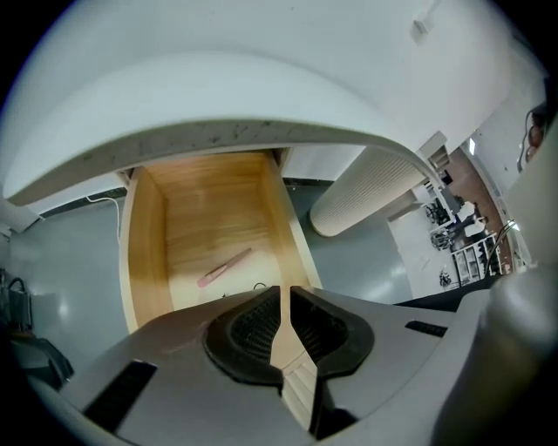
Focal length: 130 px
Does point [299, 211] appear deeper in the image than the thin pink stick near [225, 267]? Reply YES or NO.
YES
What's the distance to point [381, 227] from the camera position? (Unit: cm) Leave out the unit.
128.1
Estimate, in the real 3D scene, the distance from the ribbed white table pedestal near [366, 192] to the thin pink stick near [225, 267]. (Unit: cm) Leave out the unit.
65.4
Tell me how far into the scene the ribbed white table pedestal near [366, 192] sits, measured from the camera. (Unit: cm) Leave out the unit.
56.4
